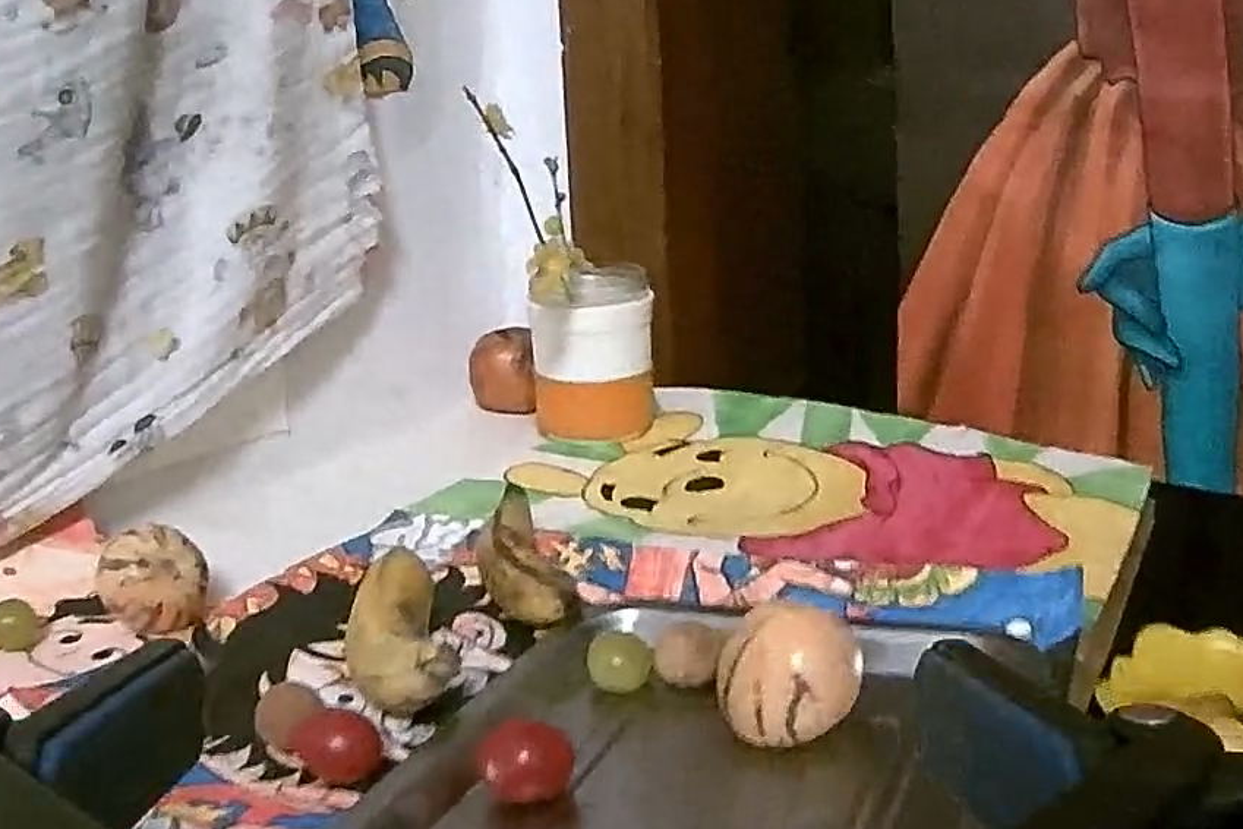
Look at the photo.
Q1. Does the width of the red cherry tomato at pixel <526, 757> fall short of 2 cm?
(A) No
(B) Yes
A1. A

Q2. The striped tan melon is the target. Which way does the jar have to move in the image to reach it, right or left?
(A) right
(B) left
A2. A

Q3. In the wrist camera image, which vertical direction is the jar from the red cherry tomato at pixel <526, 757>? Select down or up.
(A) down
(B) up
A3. B

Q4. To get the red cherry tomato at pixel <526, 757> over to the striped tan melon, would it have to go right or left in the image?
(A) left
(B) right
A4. B

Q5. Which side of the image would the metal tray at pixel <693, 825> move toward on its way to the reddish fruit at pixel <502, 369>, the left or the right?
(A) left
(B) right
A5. A

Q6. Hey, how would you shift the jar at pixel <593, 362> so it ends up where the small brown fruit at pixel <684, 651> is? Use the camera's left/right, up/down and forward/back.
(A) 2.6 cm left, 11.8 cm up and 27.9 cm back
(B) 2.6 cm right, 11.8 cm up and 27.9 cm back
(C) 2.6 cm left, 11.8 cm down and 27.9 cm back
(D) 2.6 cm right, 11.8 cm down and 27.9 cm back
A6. D

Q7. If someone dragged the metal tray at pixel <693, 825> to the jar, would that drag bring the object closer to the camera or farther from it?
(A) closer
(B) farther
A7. B

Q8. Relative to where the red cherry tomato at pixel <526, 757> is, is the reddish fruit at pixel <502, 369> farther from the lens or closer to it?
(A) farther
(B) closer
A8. A

